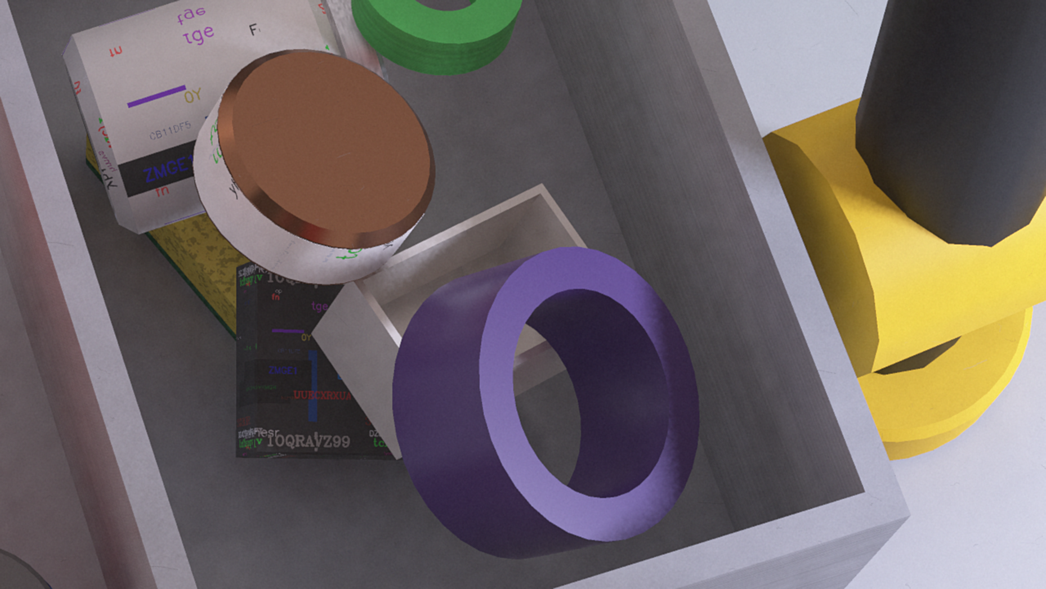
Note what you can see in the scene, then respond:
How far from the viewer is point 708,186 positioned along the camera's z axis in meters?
1.19

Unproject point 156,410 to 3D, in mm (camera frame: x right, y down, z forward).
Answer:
(-147, 46, 1259)

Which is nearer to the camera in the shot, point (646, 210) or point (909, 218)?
point (909, 218)

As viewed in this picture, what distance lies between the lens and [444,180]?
1312 mm

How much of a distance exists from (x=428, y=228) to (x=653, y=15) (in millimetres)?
160

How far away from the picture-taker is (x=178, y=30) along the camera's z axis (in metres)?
1.19

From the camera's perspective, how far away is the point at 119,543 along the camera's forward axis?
1.14 m

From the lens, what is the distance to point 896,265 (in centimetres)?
115.1

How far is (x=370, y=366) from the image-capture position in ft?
3.87

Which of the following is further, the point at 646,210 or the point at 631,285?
the point at 646,210

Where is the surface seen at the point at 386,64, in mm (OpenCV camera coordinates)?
(-57, -97, 1326)

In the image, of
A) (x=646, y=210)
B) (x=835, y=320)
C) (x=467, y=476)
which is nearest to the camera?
(x=467, y=476)

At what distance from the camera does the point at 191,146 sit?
3.886ft

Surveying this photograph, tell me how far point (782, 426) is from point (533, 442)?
0.442 ft

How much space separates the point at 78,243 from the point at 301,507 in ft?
0.64

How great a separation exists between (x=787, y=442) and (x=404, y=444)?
15.3 cm

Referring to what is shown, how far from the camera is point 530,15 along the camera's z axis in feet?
4.41
